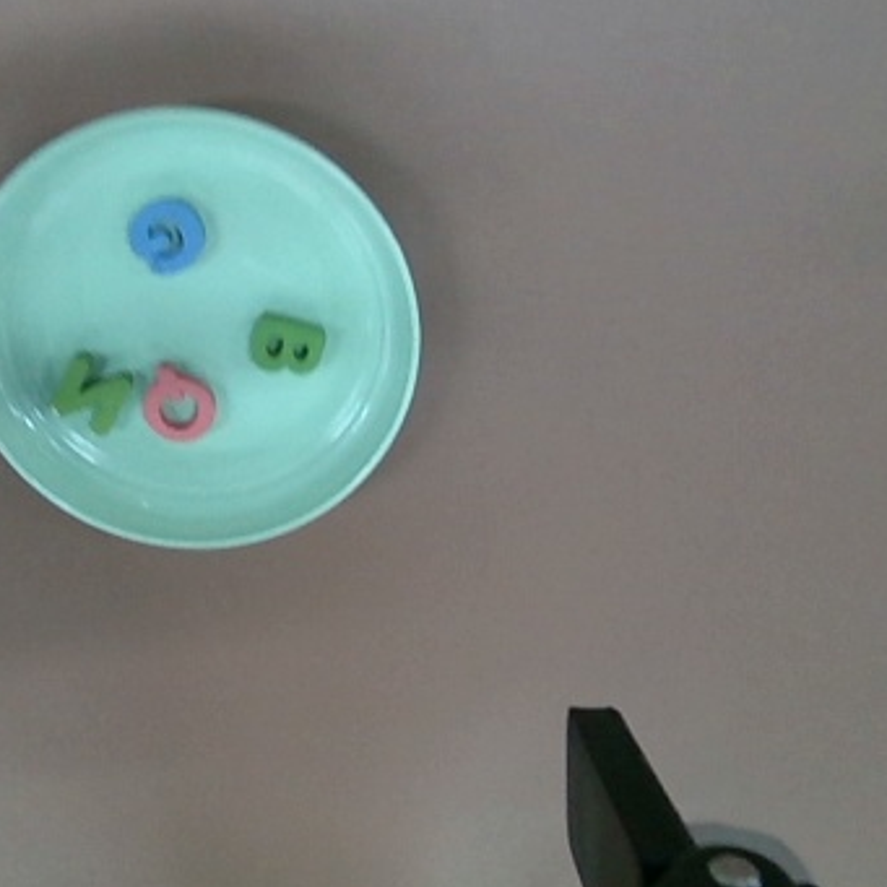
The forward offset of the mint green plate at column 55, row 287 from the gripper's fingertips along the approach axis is 29 centimetres.
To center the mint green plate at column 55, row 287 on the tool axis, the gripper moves 11 centimetres to the left and 6 centimetres up.
